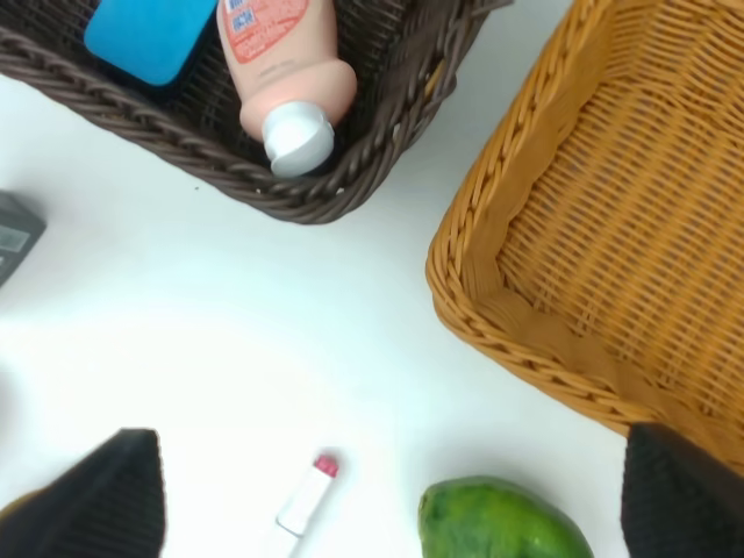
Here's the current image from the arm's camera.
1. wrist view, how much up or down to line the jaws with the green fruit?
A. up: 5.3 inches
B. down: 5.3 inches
B. down: 5.3 inches
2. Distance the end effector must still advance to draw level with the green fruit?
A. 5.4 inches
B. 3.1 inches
A. 5.4 inches
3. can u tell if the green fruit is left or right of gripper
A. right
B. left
A. right
